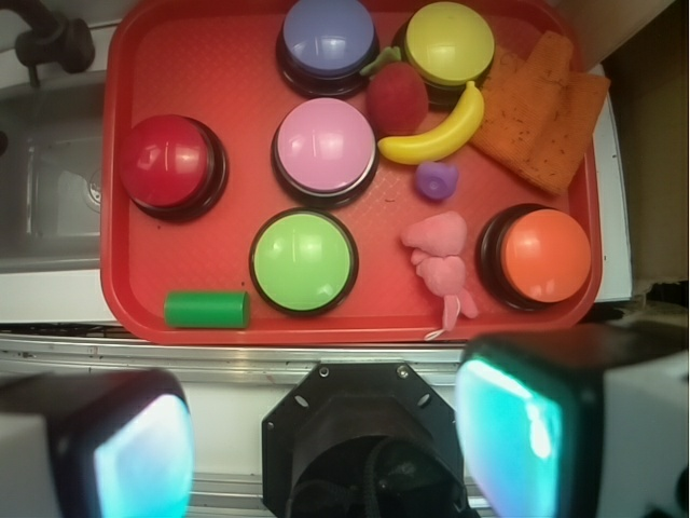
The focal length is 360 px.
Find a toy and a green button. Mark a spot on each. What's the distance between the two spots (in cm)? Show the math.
Toy: at (442, 256), depth ≈ 26.2 cm
Green button: at (302, 261), depth ≈ 25.9 cm
Gap in the image plane ≈ 10.3 cm
Depth gap = 26.2 - 25.9 = 0.3 cm
Straight-line distance = sqrt(gap in the image plane^2 + depth gap^2) = sqrt(10.3^2 + 0.3^2) = 10.3 cm
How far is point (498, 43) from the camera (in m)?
0.299
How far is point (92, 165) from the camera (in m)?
0.293
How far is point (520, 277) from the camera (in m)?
0.262
